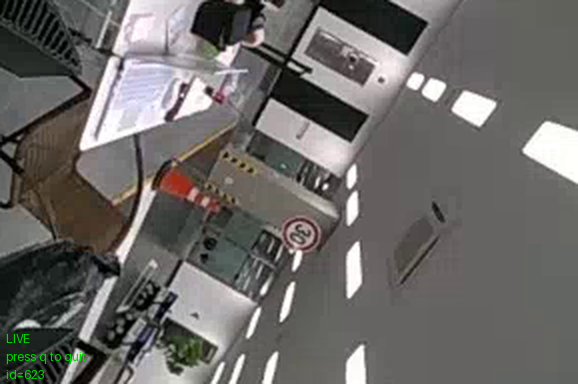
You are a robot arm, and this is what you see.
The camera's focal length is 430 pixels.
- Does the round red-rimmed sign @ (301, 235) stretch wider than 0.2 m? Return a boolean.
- True
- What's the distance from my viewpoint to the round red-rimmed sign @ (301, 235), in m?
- ~5.25 m
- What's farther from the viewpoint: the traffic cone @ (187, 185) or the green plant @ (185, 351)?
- The green plant
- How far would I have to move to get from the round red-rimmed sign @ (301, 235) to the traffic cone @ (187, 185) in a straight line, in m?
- ~1.50 m
